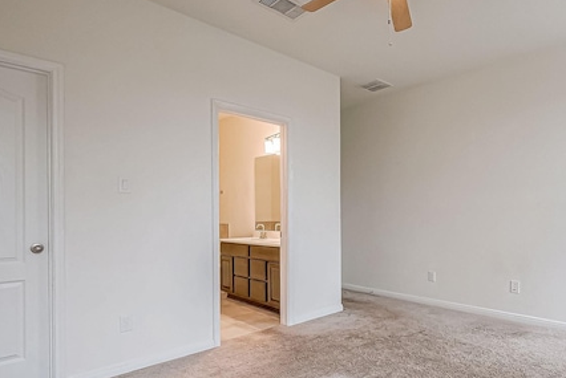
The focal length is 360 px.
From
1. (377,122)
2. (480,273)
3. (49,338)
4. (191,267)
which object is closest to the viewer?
(49,338)

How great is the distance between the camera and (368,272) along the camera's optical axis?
5.03m

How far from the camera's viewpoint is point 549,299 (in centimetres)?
317

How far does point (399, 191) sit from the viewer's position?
4.66 m

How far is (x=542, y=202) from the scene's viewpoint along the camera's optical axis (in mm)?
3274

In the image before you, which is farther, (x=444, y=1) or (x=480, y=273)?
(x=480, y=273)

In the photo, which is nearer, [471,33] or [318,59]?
[471,33]

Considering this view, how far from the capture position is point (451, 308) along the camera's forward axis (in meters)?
3.94

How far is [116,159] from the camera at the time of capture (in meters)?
2.75

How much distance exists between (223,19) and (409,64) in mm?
1964

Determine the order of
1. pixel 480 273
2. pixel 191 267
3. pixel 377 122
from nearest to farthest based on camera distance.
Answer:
pixel 191 267 → pixel 480 273 → pixel 377 122

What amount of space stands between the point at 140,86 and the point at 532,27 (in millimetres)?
3227

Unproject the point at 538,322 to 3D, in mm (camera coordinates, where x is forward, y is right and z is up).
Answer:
(3209, 2570, -1349)

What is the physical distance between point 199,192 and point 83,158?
835mm

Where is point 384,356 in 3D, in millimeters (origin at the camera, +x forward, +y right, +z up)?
(2684, 811, -1332)

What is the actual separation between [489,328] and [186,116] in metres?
3.40

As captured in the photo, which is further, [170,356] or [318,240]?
[318,240]

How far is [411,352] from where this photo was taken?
8.98ft

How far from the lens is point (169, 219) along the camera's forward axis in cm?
296

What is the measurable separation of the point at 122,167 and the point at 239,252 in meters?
2.25

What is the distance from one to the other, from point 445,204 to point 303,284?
76.8 inches

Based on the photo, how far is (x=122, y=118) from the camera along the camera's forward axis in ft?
9.19

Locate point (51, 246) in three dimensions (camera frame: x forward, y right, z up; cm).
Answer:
(252, -145, -38)
